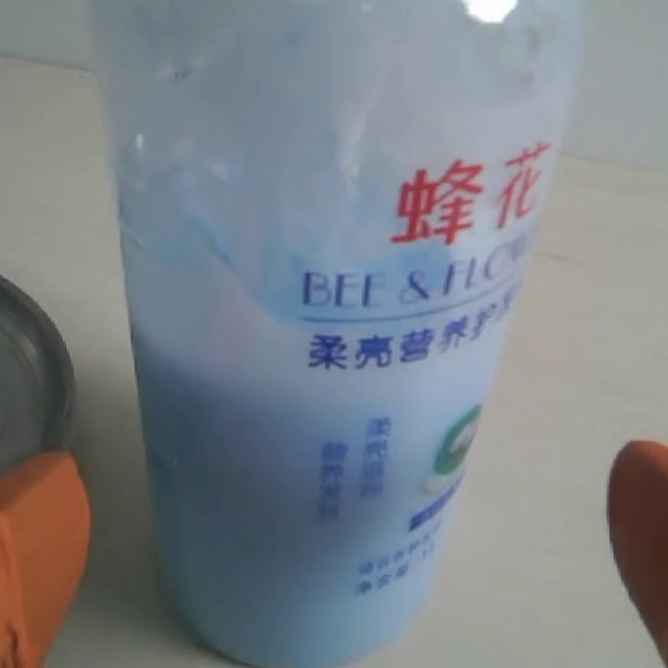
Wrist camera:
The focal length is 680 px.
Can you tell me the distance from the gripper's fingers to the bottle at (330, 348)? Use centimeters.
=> About 2.7 cm
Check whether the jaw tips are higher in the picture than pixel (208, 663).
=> Yes
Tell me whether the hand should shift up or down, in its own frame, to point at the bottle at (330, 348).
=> Up
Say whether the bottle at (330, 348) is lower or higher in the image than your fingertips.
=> Higher
